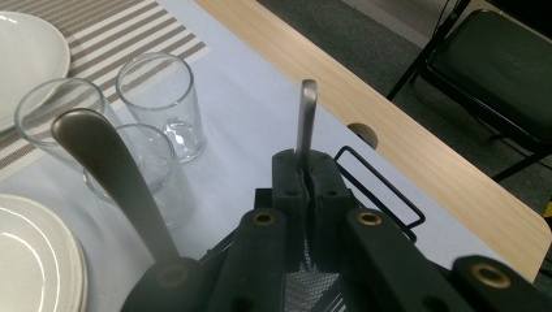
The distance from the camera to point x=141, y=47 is 391 mm.
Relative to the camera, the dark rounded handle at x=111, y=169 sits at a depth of 107 mm.
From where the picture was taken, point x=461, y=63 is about 788 mm away.
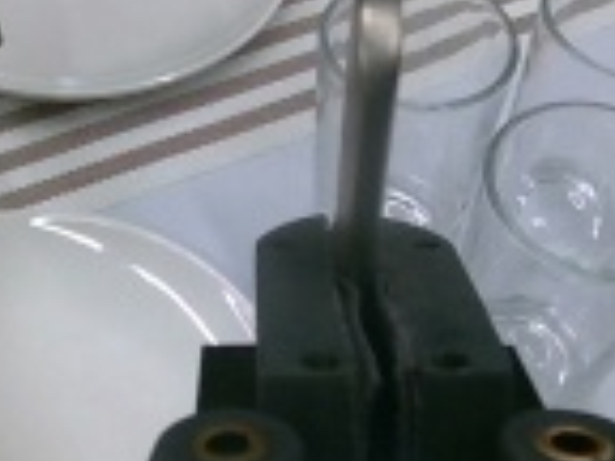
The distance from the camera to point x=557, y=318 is 261 mm.
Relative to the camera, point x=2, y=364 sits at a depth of 329 mm.
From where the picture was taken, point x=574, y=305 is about 254 mm away.
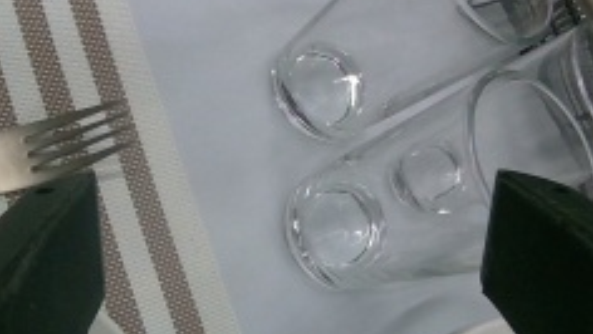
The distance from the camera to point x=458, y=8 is 187 mm.
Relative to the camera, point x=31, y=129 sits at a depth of 197 mm.
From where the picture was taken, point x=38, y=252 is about 71 mm away.
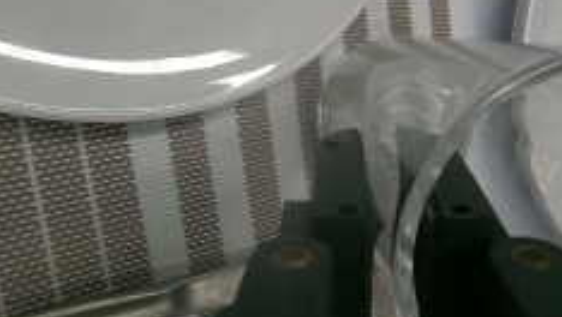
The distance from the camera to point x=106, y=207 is 150 mm.
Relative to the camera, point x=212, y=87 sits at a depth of 144 mm.
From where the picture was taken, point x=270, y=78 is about 151 mm away.
